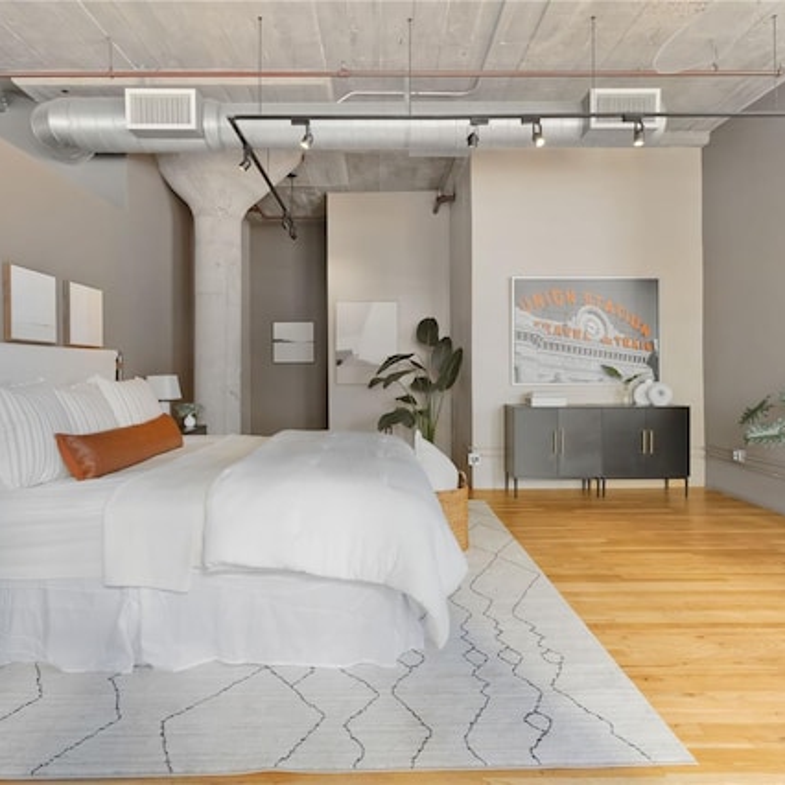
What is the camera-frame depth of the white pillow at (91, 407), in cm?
310.7
